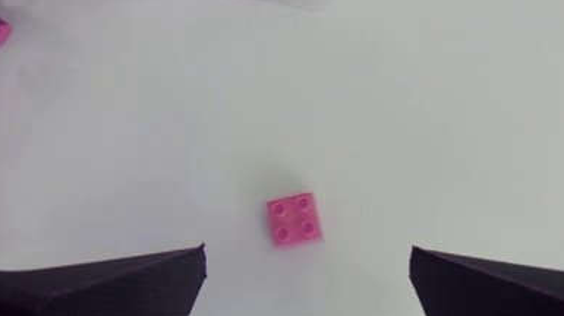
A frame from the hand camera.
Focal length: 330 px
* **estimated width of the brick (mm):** 31
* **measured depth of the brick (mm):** 215
